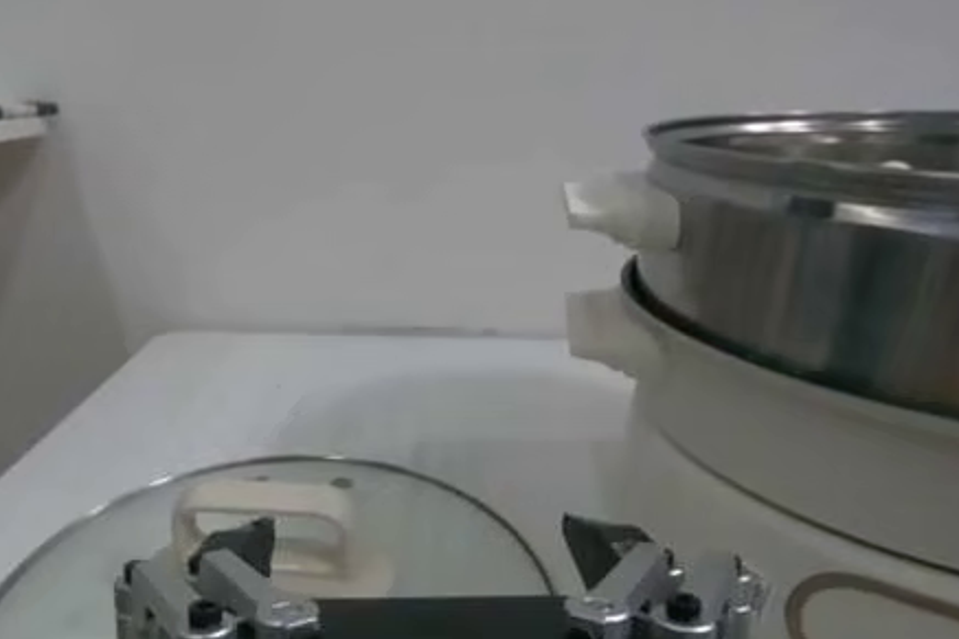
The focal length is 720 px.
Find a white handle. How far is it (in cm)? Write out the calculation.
Pixel: (619, 205)
Opposite edges: (567, 211), (679, 211)
Apparent size = 679 - 567 = 112 px
Physical size ≈ 4.5 cm
Depth = focal length · physical size / apparent size = 720 · 4.5 / 112 = 28.9 cm
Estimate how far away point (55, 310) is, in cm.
74.8
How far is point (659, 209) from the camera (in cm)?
29.6
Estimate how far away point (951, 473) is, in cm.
22.8
